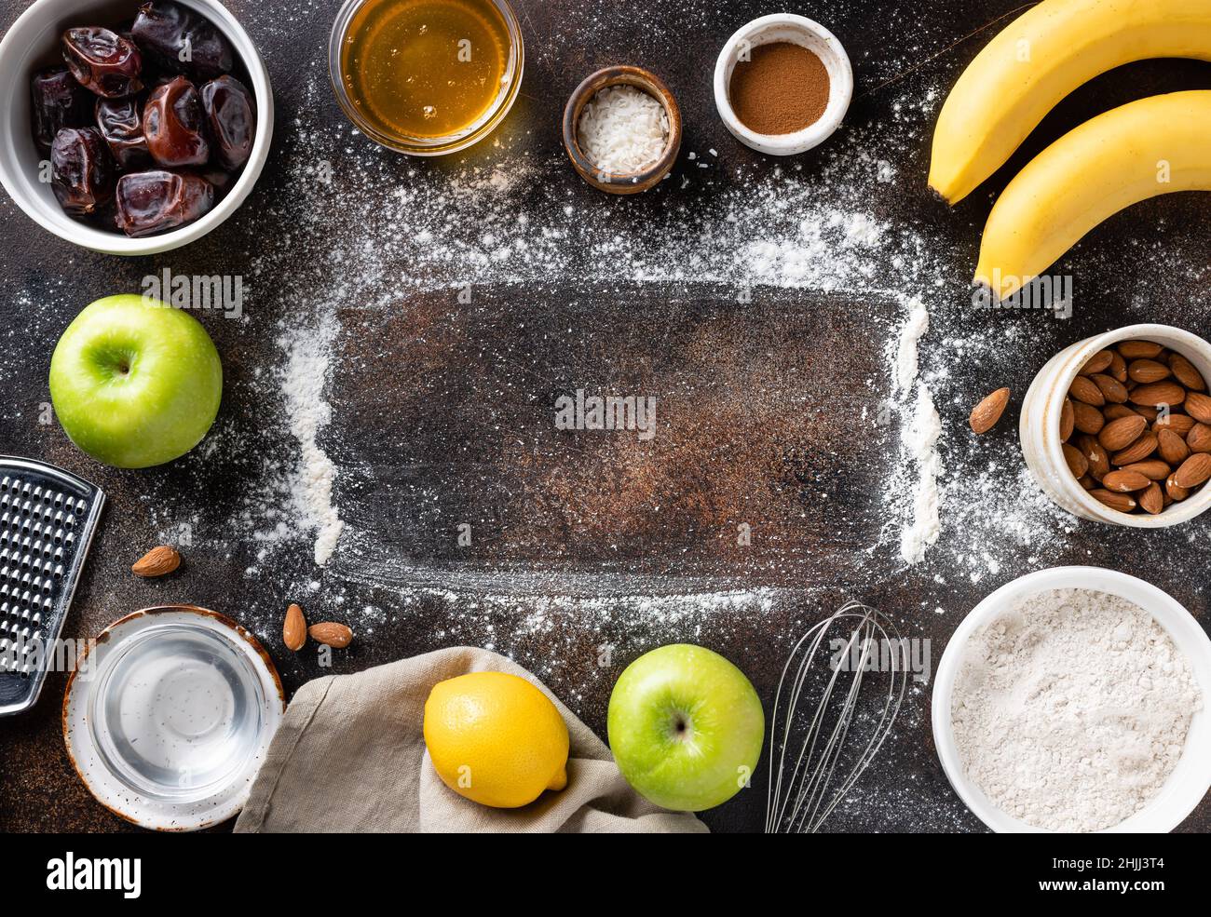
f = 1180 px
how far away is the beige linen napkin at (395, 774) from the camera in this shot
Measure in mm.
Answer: 527
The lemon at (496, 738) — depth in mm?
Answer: 481
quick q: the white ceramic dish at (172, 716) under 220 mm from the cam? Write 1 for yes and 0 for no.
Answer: 0
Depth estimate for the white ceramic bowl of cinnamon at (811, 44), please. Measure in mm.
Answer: 536
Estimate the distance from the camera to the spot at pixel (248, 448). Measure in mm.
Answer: 542
